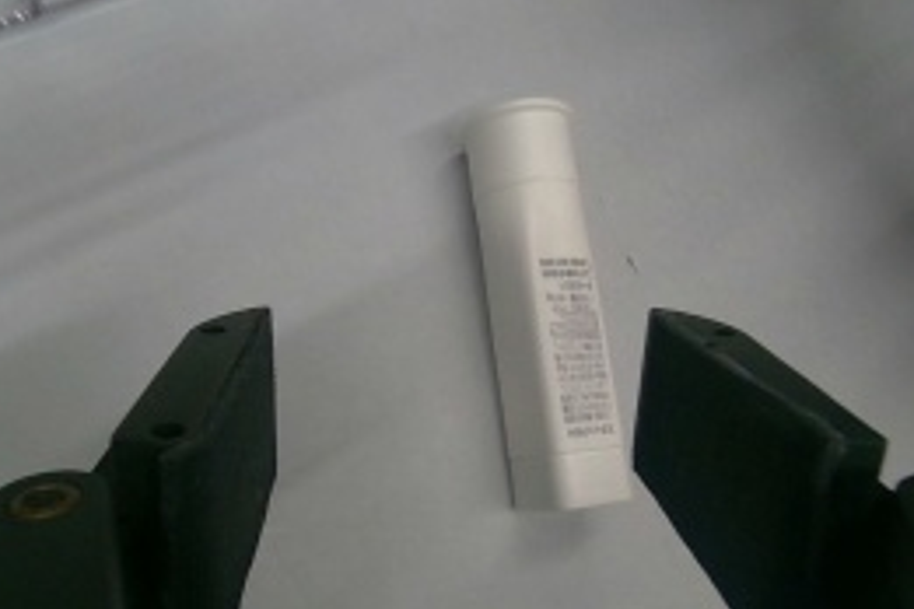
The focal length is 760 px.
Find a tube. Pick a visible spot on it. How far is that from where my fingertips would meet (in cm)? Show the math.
Where the fingertips would meet: at (474, 374), depth ≈ 11.2 cm
Tube: at (548, 341), depth ≈ 17.0 cm
Ahead = object depth − fingertip depth = 17.0 − 11.2 = 5.8 cm
Right of the fingertips ≈ 2.2 cm
Down from the fingertips ≈ -0.6 cm
Distance = √(ahead² + right² + down²) = √(5.8² + 2.2² + (-0.6)²) = 6.2 cm
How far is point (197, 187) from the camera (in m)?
0.160
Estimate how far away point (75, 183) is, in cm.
15.0
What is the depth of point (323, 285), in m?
0.167
